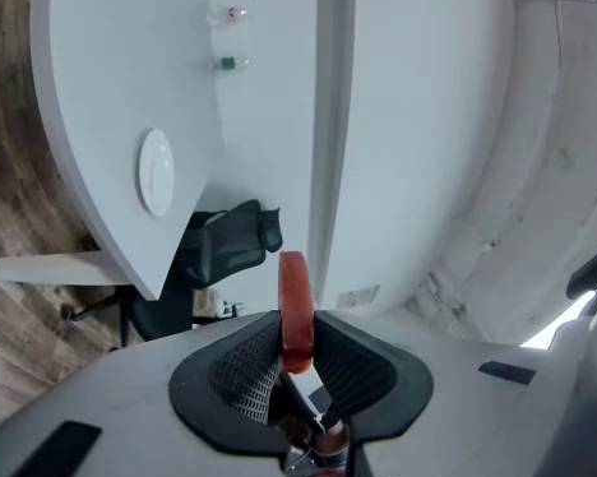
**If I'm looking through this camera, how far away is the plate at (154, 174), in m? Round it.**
0.30 m

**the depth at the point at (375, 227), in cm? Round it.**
155 cm

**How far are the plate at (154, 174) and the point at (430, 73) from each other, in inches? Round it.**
58 in

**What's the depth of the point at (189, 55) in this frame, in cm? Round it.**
40 cm

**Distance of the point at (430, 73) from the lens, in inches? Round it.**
31 in

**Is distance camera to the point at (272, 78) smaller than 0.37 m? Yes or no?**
no

